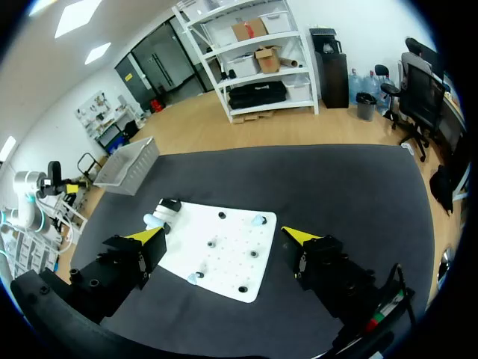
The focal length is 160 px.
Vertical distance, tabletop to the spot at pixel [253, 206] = 0.000 meters
